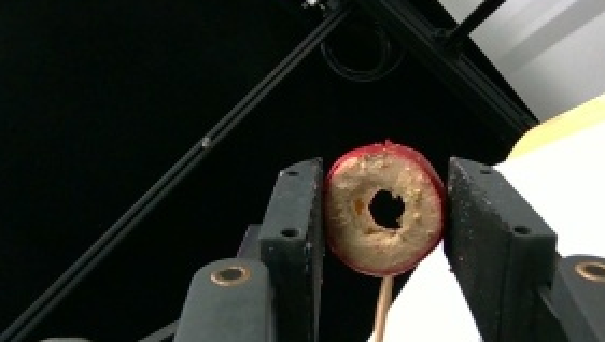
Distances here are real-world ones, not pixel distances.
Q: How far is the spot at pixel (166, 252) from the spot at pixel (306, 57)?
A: 2.1 feet
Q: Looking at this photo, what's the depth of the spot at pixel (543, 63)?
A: 4.7 feet
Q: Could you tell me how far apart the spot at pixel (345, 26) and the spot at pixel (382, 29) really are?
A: 0.4 feet
